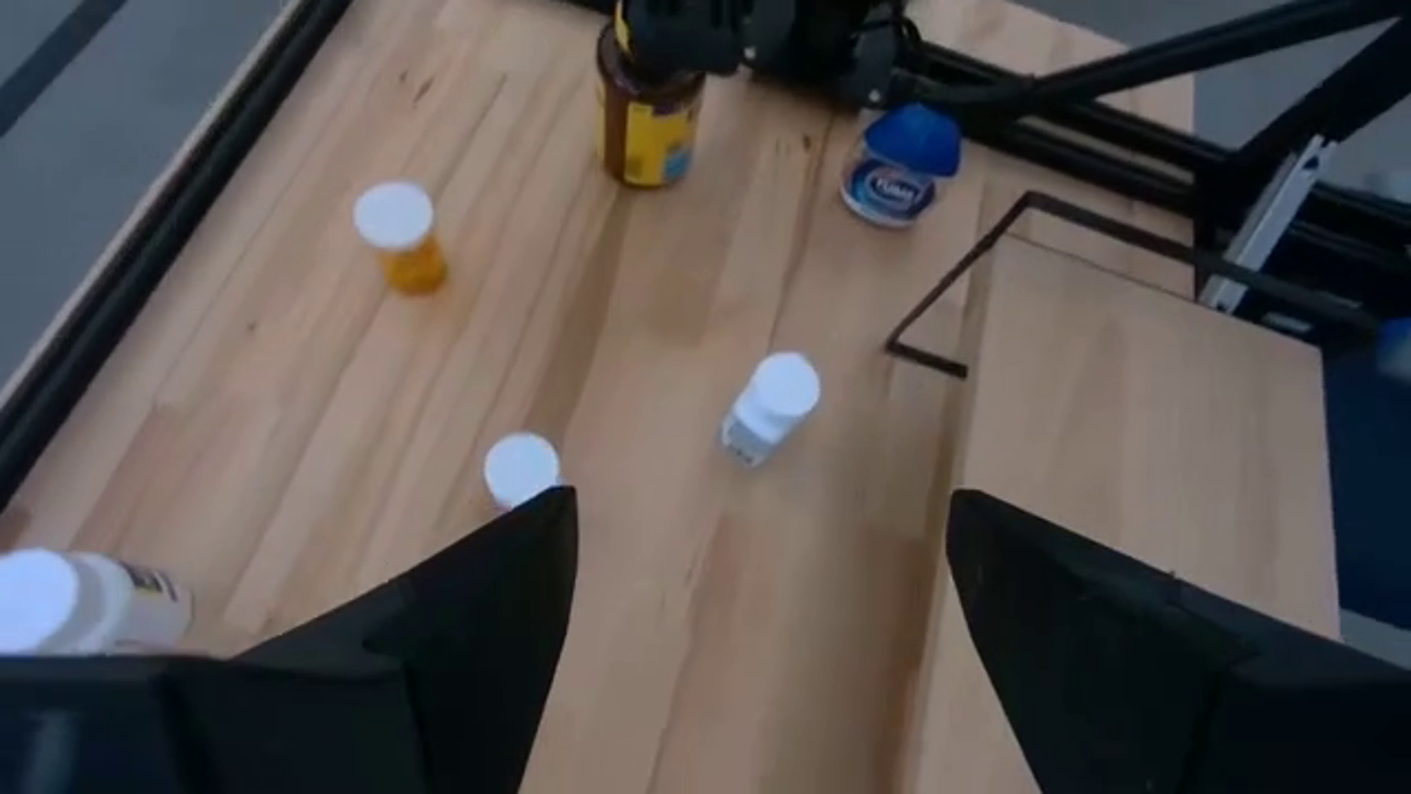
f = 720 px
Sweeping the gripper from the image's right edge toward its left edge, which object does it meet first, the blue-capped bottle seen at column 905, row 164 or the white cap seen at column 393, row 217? the blue-capped bottle
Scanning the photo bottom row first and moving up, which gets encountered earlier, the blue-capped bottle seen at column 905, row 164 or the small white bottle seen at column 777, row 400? the small white bottle
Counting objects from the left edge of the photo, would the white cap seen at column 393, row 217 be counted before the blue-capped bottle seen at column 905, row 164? yes
